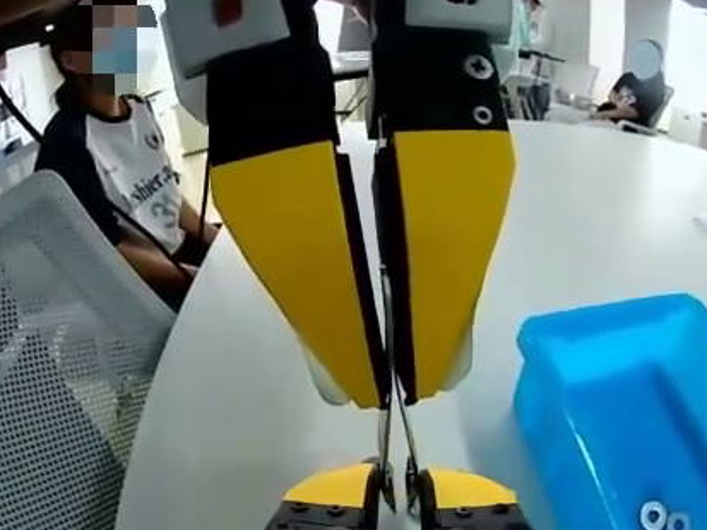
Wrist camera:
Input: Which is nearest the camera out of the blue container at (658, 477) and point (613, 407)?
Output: The blue container at (658, 477).
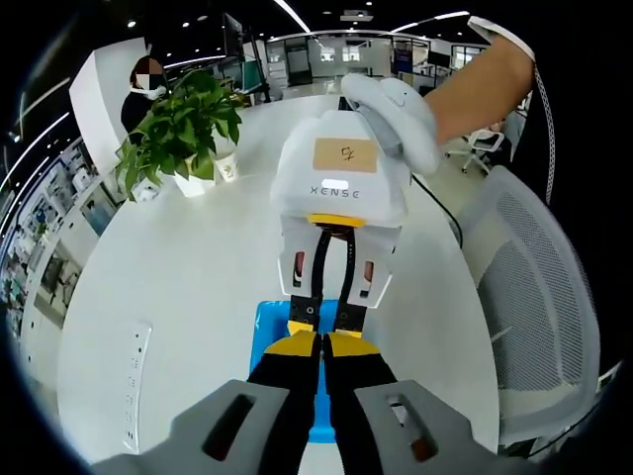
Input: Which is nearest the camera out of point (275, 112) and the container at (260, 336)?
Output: The container at (260, 336).
